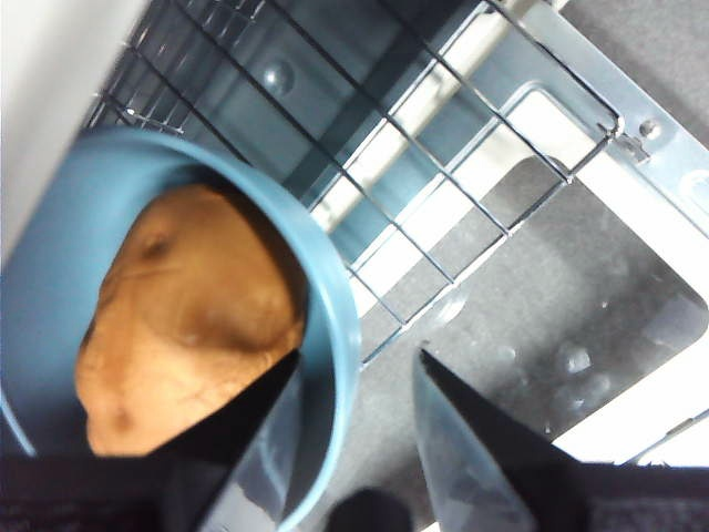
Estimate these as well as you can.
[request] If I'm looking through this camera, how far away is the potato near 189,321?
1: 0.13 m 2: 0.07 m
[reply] 1: 0.13 m
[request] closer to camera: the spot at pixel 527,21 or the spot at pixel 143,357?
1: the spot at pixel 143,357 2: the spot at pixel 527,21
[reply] 1: the spot at pixel 143,357
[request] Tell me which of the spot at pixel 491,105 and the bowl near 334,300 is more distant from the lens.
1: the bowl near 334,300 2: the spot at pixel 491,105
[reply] 2: the spot at pixel 491,105
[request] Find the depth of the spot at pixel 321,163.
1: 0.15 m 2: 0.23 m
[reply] 2: 0.23 m
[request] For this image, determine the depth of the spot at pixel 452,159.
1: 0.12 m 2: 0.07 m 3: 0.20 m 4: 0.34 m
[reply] 3: 0.20 m
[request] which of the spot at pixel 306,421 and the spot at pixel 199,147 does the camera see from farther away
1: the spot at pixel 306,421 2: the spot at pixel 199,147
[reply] 1: the spot at pixel 306,421
